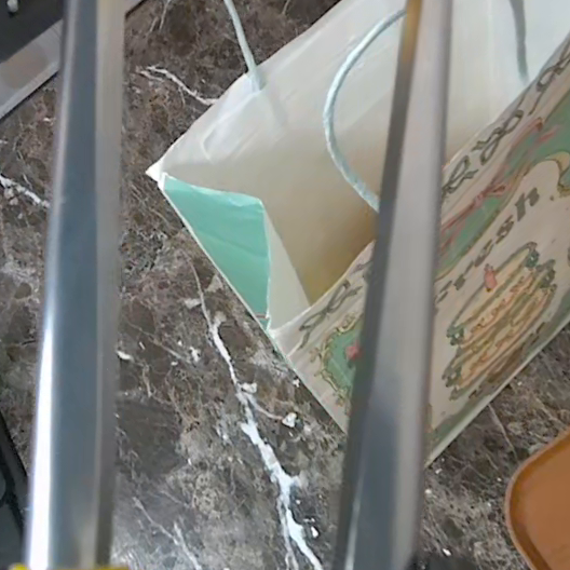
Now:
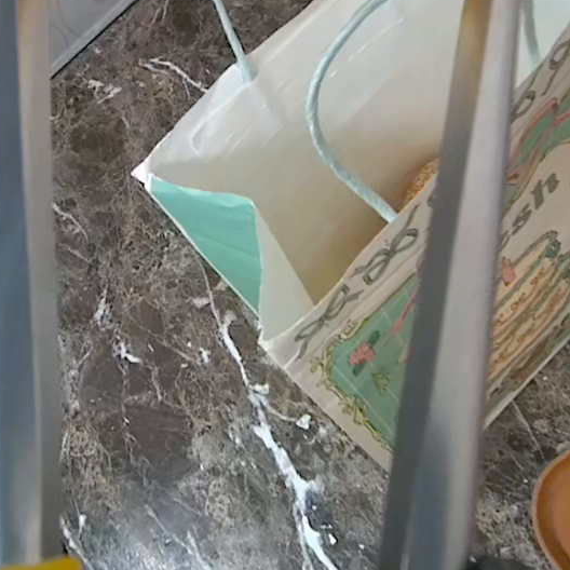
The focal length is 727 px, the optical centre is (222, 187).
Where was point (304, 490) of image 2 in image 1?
[289, 485]
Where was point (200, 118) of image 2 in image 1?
[211, 122]
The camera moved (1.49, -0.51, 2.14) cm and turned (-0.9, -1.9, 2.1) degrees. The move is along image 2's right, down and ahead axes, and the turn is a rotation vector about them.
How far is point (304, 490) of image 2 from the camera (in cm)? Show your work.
In image 1: (289, 485)
Lens distortion: small, but non-square pixels can throw off triangulation
Depth by eye ≈ 48.6 cm
